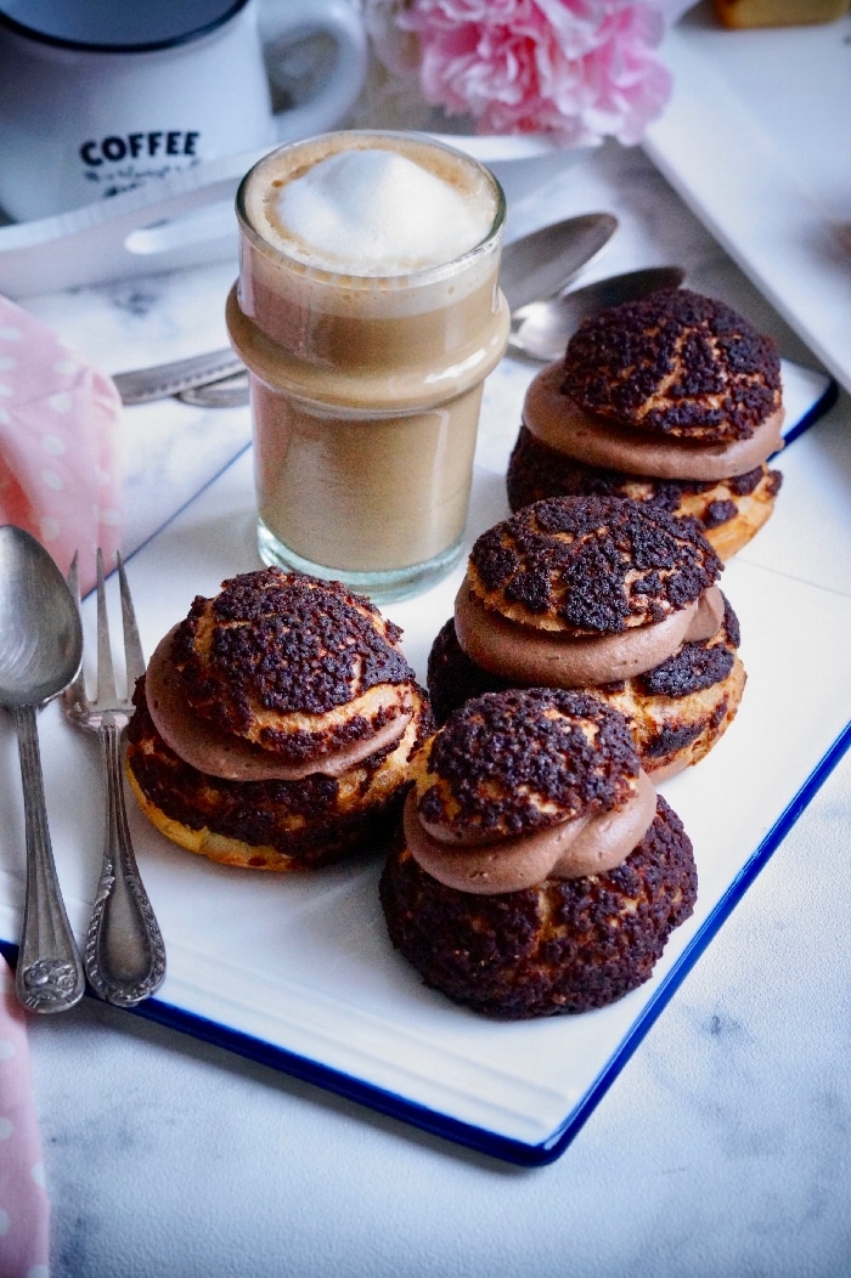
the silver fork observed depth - 41.2 cm
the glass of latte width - 5.8 cm
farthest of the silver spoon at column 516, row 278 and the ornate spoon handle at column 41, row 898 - the silver spoon
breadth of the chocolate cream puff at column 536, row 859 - 6.1 cm
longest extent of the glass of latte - 9.8 cm
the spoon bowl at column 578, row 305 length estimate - 5.1 cm
